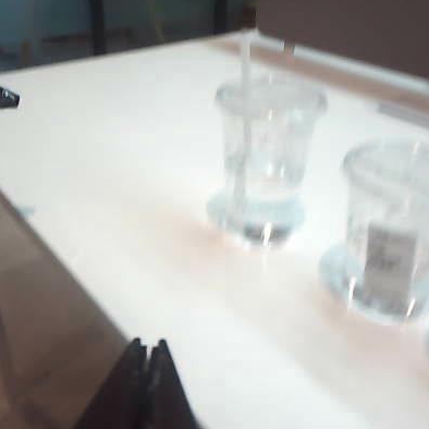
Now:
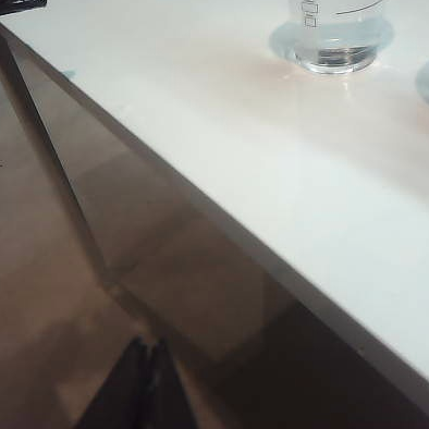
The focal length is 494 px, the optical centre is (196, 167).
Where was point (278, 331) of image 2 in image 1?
out of view
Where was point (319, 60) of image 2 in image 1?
[244, 232]
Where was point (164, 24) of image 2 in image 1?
[117, 171]
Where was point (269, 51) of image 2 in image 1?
[205, 216]
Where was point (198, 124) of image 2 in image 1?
[138, 280]
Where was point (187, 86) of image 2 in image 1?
[132, 239]
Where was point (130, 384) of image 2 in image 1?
on the gripper
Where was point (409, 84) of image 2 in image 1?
[313, 265]
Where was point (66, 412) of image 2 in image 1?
out of view
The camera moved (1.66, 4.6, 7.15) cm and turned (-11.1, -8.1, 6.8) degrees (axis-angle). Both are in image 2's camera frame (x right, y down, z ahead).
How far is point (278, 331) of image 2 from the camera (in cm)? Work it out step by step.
In image 1: out of view, so can't triangulate
Estimated depth ≈ 104.7 cm
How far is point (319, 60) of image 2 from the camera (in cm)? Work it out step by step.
In image 1: (244, 232)
Lens distortion: small
Without the rotation = (244, 232) rotated by (11.1, 8.1, -6.8) degrees = (317, 126)
Disparity in y = 126 − 60 = 66 px
Pixels from centre = 126 − 167 = -41 px
Depth = (focal length × move down − pixels from centre × move ahead) ÷ disparity = (494 × 4.6 − (-41) × 7.15) ÷ 66 = (2272.4 − (-293.15)) ÷ 66 = 2565.55 ÷ 66 = 38.9 cm
